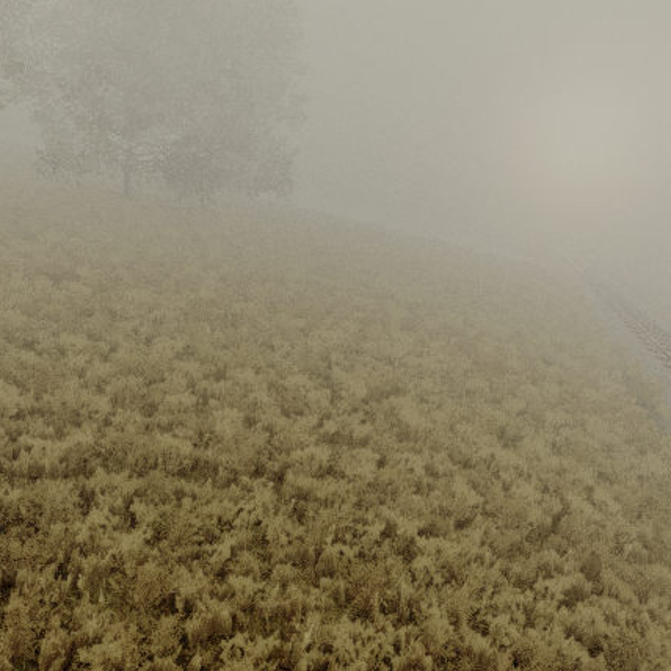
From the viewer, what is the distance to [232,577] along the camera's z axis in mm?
5989

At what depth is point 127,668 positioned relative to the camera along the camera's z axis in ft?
16.4

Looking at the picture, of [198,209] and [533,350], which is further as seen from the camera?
[198,209]

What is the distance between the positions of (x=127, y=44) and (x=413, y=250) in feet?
72.7

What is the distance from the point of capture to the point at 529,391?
1346 cm

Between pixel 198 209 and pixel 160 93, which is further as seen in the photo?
pixel 198 209

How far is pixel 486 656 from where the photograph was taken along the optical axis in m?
5.78

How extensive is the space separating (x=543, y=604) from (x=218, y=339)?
942 centimetres

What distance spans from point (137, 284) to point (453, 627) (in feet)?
44.0

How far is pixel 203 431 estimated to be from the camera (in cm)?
870

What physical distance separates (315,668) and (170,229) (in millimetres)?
21752

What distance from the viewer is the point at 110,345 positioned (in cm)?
1147

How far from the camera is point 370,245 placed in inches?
1312

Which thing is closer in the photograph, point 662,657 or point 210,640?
point 210,640

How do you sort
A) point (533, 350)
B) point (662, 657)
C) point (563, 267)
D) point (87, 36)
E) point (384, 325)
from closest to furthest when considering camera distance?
1. point (662, 657)
2. point (384, 325)
3. point (533, 350)
4. point (87, 36)
5. point (563, 267)

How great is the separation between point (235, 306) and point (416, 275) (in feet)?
45.2

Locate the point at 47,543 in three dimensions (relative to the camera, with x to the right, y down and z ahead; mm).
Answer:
(-3121, 2251, 5904)

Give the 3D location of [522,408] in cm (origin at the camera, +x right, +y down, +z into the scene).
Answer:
(475, 181, 1244)

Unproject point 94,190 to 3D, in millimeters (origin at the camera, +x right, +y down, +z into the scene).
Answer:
(-13986, -8600, 30134)

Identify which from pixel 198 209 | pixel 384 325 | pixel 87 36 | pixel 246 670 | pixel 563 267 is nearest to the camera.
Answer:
pixel 246 670

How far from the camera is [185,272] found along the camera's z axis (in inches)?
697

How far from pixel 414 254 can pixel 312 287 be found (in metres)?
15.6

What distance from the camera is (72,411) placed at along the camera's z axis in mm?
9083
